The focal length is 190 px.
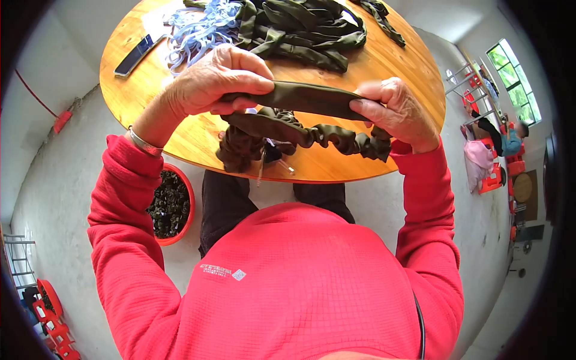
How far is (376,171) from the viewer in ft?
1.072

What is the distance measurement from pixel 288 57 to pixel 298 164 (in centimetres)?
24.4

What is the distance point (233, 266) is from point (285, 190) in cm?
82.4

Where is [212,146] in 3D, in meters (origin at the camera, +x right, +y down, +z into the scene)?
(-0.107, -0.055, 0.296)

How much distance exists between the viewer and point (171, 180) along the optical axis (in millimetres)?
837

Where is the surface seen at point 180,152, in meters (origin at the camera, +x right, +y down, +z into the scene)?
(-0.164, -0.046, 0.287)

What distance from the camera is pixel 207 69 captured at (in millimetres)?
139

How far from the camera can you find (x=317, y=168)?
1.019 ft

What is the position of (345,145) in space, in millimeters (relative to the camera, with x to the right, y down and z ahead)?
(88, -43, 219)

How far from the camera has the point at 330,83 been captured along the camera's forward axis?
354mm

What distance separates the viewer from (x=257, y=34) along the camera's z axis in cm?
33.8

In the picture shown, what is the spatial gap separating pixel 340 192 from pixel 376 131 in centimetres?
40.0

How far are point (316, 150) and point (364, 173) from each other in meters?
0.106

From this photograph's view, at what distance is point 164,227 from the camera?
776mm

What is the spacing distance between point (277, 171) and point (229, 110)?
148 mm

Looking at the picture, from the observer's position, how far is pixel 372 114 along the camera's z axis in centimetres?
16.9

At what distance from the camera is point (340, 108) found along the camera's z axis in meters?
0.180
